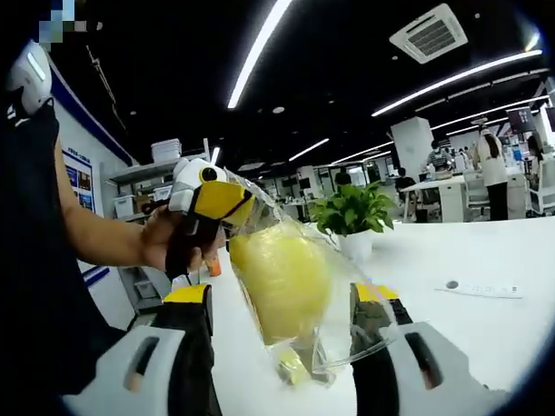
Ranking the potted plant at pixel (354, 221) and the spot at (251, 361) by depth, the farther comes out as the potted plant at pixel (354, 221).
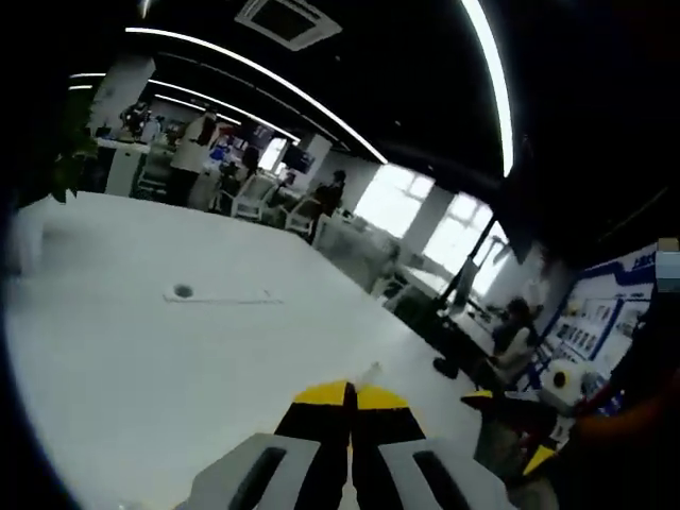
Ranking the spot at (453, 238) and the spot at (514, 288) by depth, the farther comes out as the spot at (453, 238).
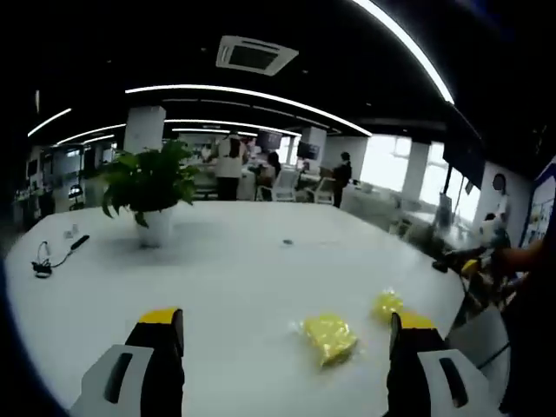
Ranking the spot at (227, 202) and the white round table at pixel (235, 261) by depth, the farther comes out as the spot at (227, 202).
